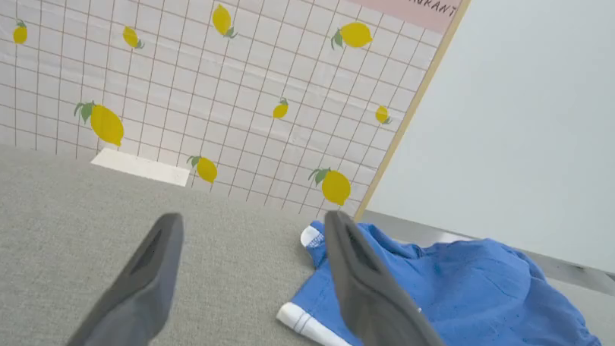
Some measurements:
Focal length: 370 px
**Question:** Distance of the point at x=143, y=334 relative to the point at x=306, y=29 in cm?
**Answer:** 81.4 centimeters

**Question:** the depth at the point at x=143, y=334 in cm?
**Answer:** 7.3 centimeters

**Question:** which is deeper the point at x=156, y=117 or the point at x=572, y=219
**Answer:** the point at x=572, y=219

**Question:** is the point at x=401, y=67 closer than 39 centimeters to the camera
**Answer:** nope

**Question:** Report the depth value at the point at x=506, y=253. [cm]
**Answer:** 37.0 centimeters

